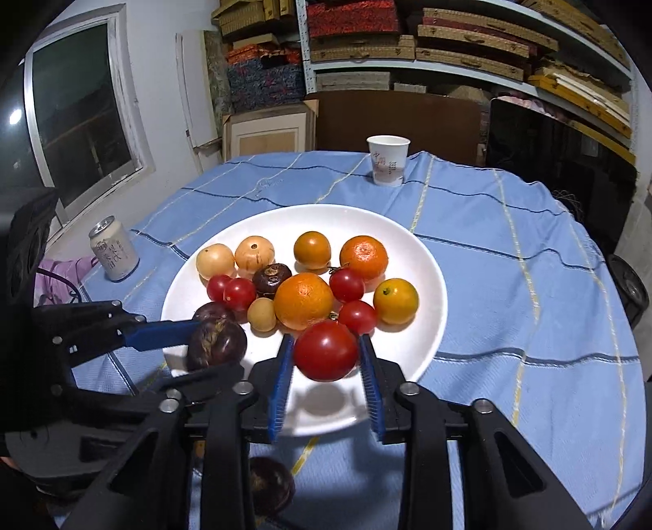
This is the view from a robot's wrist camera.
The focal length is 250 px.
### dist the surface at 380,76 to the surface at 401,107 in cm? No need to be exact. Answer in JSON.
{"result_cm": 21}

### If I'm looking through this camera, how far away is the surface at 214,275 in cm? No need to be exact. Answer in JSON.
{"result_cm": 23}

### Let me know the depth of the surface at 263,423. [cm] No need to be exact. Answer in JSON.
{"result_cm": 7}

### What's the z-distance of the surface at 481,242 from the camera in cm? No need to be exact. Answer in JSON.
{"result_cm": 28}

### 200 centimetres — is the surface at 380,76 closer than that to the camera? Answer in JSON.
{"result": true}

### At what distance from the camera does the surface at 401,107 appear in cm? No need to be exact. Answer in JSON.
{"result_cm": 96}

